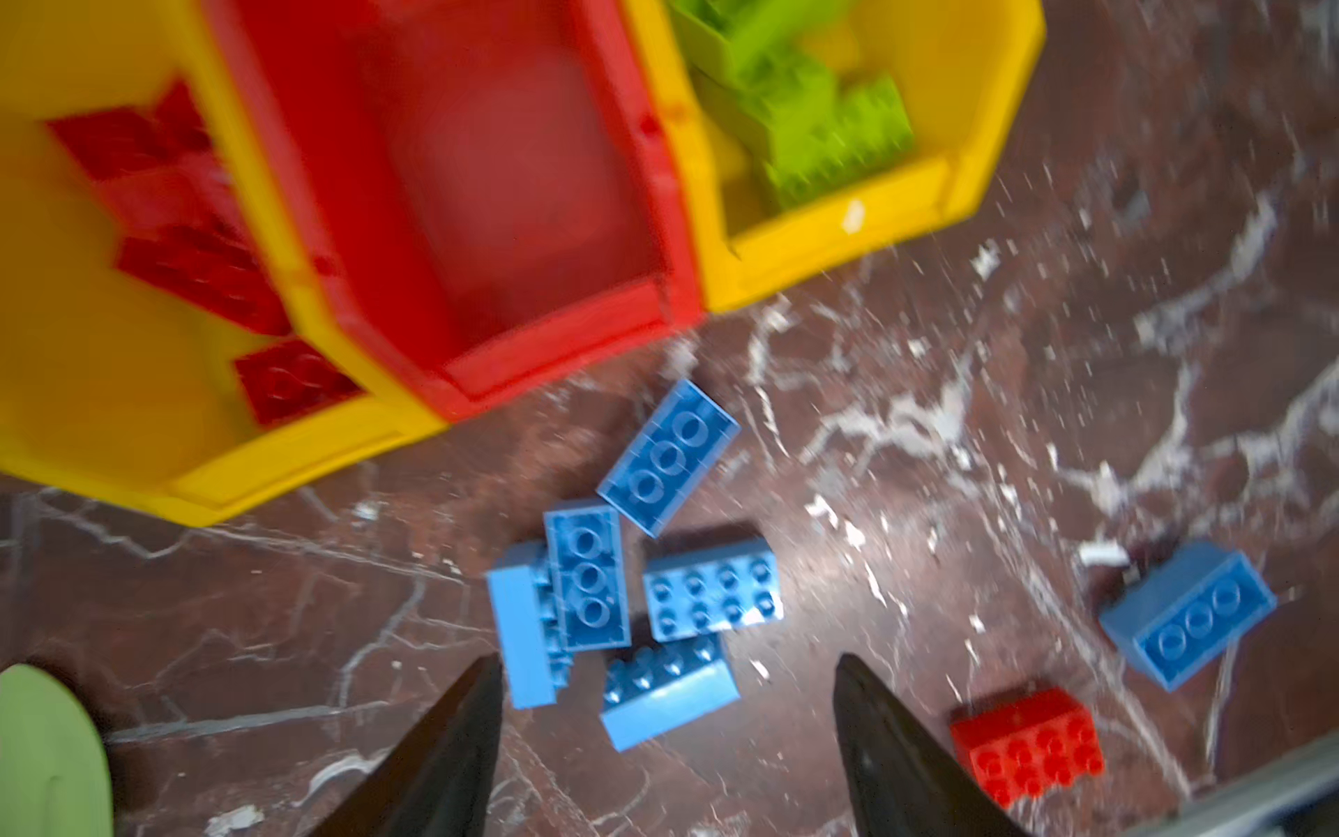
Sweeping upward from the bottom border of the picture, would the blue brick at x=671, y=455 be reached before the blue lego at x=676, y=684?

no

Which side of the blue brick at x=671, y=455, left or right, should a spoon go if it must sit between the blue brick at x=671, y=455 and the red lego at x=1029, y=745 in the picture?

right

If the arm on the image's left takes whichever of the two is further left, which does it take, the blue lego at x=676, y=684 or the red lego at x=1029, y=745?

the blue lego

